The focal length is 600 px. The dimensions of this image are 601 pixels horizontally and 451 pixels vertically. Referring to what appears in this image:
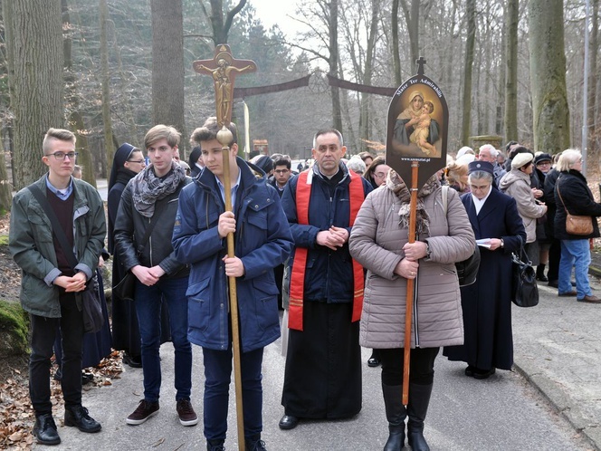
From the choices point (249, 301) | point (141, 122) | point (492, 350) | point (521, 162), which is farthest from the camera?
point (141, 122)

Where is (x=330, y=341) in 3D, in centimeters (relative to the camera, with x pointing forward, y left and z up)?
(471, -24, -91)

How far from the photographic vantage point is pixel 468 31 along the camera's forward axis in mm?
21949

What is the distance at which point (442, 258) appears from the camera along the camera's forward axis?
3880 millimetres

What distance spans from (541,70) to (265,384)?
960cm

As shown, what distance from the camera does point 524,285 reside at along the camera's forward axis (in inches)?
220

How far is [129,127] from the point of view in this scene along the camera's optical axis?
27161 mm

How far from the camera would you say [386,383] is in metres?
4.13

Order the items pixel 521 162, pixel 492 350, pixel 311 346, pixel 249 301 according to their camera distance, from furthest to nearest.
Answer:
pixel 521 162 → pixel 492 350 → pixel 311 346 → pixel 249 301

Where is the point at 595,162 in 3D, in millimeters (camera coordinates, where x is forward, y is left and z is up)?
(31111, -15288, 3264)

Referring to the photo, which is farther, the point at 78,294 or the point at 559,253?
the point at 559,253

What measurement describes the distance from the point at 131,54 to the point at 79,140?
36.5ft

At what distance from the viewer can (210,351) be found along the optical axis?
381 centimetres

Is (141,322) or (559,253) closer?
(141,322)

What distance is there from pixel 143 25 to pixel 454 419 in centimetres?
3196

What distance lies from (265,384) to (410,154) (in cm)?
272

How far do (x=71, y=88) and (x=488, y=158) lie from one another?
1518 cm

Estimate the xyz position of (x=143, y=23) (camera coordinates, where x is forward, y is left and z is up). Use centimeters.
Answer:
(3129, 809, 1038)

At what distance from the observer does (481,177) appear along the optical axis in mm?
5547

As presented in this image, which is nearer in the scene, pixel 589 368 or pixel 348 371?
pixel 348 371

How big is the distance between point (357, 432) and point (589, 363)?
8.78 ft

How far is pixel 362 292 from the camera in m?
4.63

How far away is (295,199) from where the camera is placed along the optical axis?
4.66m
